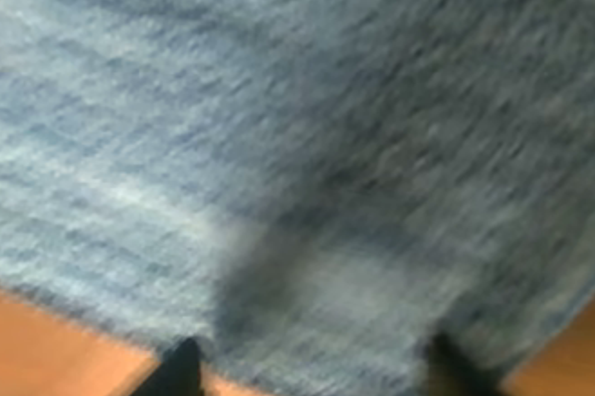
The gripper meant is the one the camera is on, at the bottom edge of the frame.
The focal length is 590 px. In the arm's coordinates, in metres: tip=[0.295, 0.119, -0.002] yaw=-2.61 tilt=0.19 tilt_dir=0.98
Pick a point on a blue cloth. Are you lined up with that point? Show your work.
Blue cloth: pixel (286, 96)
Spot straight below the gripper: (317, 331)
Error right in the image: about -0.004 m
Error up in the image: about 0.044 m
Image right, in the arm's axes = (cos(yaw), sin(yaw)) = (cos(-2.61), sin(-2.61)) = (-0.862, -0.507)
Image up, in the arm's axes = (-sin(yaw), cos(yaw)) = (0.507, -0.862)
Move = error right * image right + error up * image up = -0.004 * (-0.862, -0.507) + 0.044 * (0.507, -0.862) = (0.026, -0.036) m
New position = tip + move = (0.295, 0.119) + (0.026, -0.036) = (0.321, 0.083) m
Length of the move = sqrt(0.026^2 + (-0.036)^2) = 0.044 m
Lined up (within 0.02 m)? 0.044 >= 0.02, so no
